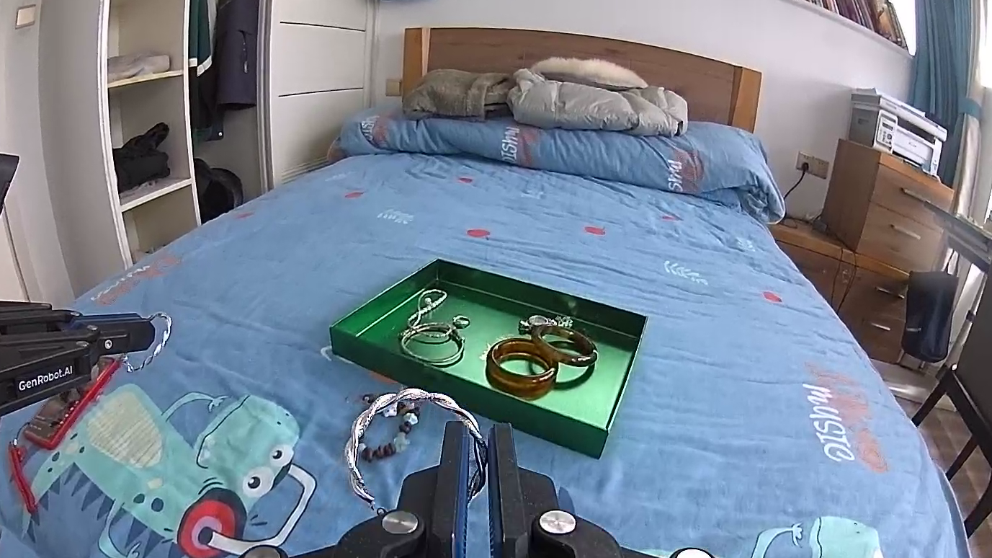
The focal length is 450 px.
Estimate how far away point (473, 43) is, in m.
1.669
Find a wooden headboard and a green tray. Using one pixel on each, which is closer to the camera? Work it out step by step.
Wooden headboard: at (721, 91), depth ≈ 144.7 cm
Green tray: at (565, 427), depth ≈ 36.2 cm
Comparison: 36.2 < 144.7
Closer: green tray
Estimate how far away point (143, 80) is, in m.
0.883
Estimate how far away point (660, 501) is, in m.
0.319
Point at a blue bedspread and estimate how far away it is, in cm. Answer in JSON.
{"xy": [757, 443], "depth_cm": 37.1}
